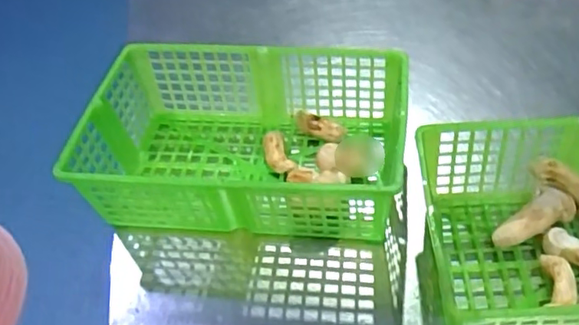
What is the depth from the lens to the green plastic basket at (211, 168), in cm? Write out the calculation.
Edge pixels: (57, 157), (405, 173)
Real size across the line of sight ≈ 38.7 cm
Apparent size = sqrt((405 - 57)^2 + (173 - 157)^2) = 348 px
Focal length ≈ 580 px
Distance = focal length * real size / apparent size = 580 * 38.7 / 348 = 64.5 cm
